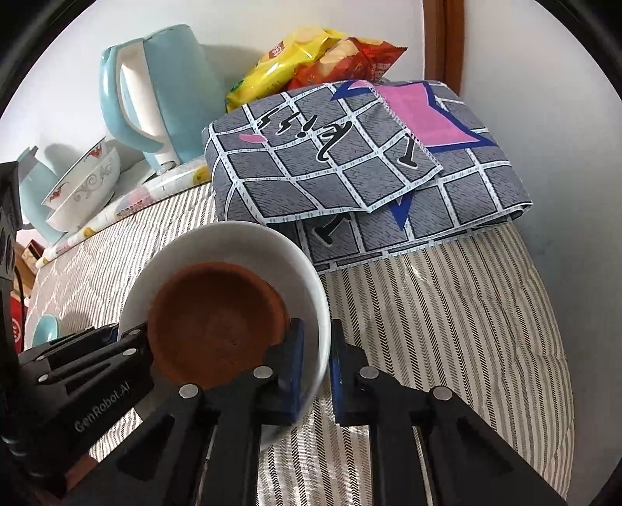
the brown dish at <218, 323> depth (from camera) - 4.7 in.
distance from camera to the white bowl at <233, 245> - 5.2 in.
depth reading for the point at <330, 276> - 6.6 in.
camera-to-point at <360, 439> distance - 4.4 in.
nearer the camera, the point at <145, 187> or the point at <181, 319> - The point at <181, 319>.
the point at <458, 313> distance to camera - 5.6 in.
